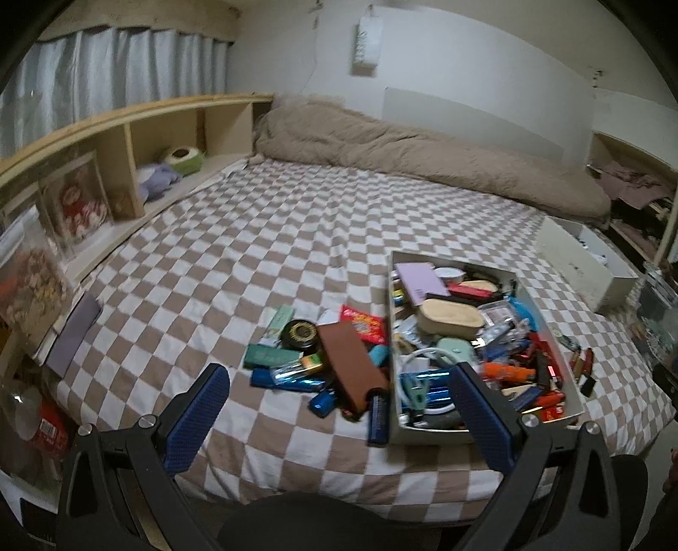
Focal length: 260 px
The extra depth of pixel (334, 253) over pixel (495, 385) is 11 in.
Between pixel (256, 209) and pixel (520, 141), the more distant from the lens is pixel (520, 141).
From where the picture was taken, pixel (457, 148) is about 39 in away.
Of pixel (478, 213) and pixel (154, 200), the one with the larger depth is pixel (478, 213).
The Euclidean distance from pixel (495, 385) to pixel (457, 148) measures 45 in.
